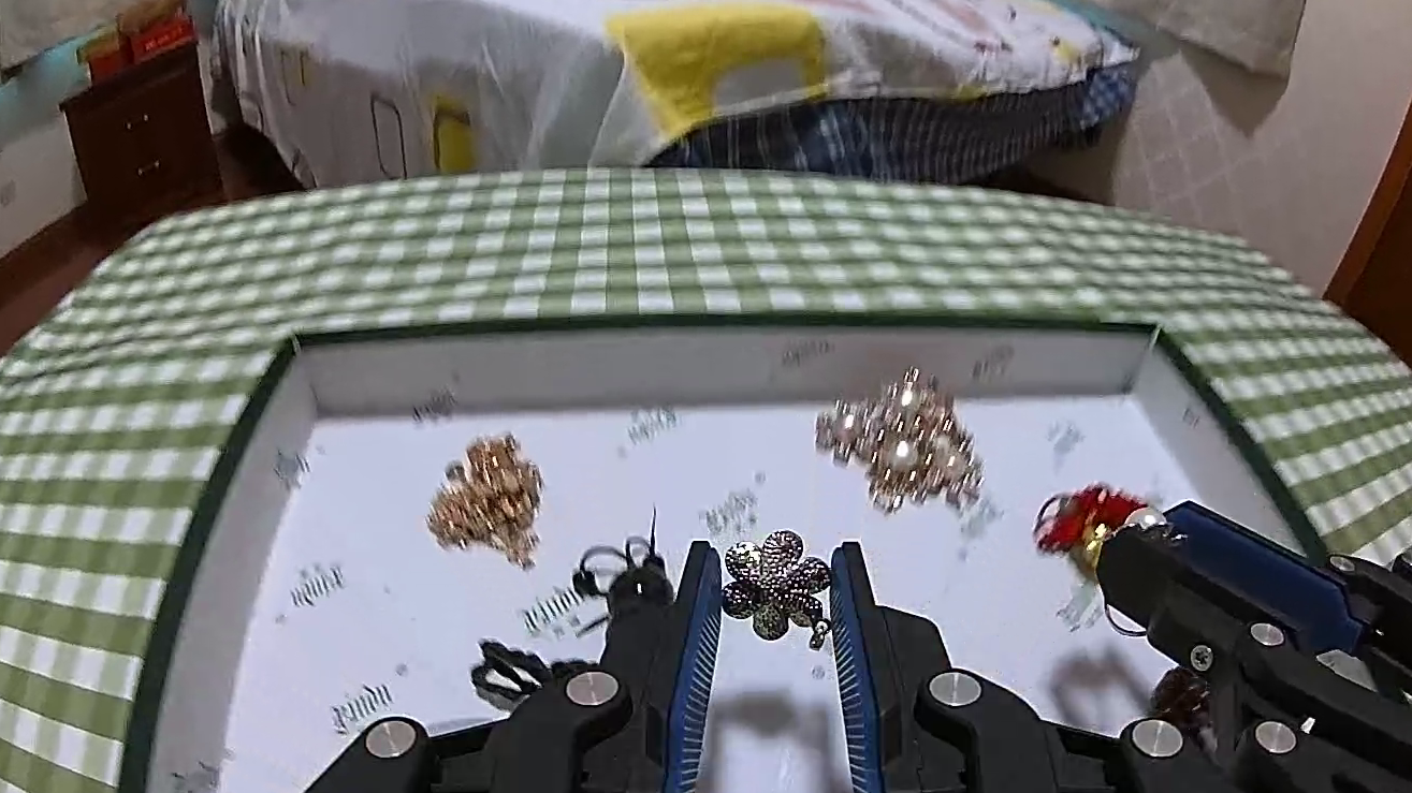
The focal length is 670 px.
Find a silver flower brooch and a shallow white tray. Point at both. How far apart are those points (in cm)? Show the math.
Silver flower brooch: at (777, 584), depth ≈ 12.5 cm
Shallow white tray: at (1196, 407), depth ≈ 22.2 cm
Offset across the image ≈ 16.7 cm
Depth offset = 22.2 − 12.5 = 9.7 cm
Total distance = √(offset across the image² + depth offset²) = √(16.7² + 9.7²) = 19.3 cm
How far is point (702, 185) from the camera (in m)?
0.40
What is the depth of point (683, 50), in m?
0.42
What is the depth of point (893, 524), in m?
0.20
